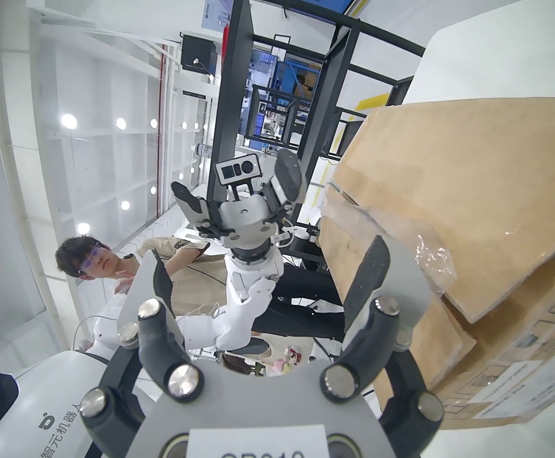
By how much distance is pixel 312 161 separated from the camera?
70.5cm

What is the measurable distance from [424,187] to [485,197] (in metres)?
0.055

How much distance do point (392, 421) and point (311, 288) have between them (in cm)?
107.8

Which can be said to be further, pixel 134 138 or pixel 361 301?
pixel 134 138

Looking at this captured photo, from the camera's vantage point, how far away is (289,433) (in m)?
0.048

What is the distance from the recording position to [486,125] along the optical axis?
127 millimetres

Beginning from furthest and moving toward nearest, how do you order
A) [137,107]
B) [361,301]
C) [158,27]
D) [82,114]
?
[137,107], [82,114], [158,27], [361,301]

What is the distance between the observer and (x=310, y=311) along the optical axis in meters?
0.986

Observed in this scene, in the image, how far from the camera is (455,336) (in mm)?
118

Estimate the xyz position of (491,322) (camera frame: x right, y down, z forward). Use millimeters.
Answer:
(128, 52, 109)

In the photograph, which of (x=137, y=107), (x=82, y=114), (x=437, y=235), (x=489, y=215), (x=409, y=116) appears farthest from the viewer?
(x=137, y=107)

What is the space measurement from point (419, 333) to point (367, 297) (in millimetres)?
112

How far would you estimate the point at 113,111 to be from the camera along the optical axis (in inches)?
156.91

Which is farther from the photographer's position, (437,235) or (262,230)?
(262,230)

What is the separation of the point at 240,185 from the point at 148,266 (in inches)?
9.37

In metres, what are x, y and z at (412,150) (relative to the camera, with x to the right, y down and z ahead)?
(0.140, -0.078, 0.196)

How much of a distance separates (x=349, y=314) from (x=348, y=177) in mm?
282

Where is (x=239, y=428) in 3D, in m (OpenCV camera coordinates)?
(-0.007, 0.048, 0.050)

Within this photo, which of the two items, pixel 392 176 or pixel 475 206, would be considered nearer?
pixel 475 206

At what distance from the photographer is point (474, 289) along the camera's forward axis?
0.114m

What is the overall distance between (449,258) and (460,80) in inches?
15.80

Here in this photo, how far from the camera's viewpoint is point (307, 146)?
2.734ft

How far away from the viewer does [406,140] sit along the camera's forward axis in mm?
208
